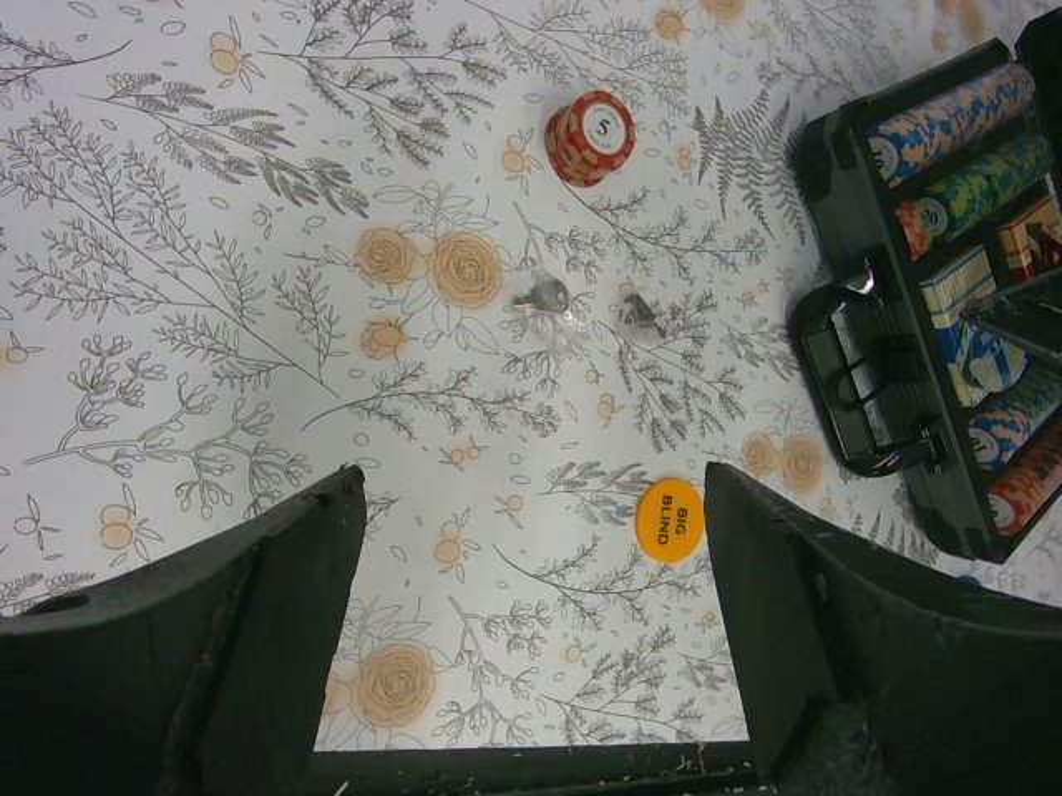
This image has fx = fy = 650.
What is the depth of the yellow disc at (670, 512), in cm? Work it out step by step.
Real size ≈ 4.9 cm
Edges: (670, 478), (670, 563)
Size in pixels = 563 - 478 = 85 px
Distance = focal length · real size / size in pixels = 650 · 4.9 / 85 = 37.5 cm
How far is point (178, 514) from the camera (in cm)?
26.3
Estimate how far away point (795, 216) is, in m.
0.44
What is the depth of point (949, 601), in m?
0.07
